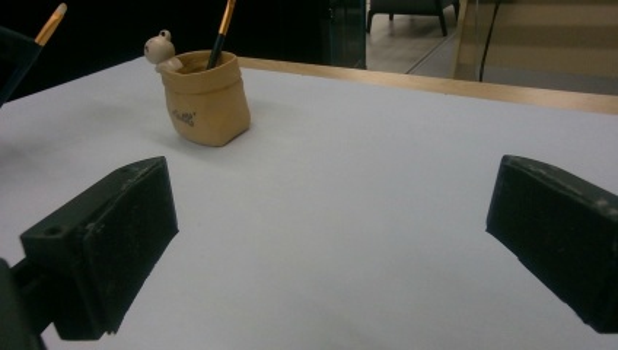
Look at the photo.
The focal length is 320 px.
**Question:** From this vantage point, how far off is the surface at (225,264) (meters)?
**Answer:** About 0.20 meters from the camera.

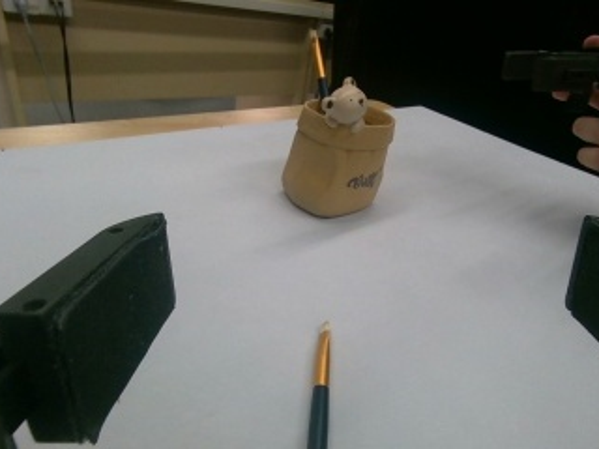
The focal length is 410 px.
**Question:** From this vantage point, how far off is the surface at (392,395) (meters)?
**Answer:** About 0.19 meters from the camera.

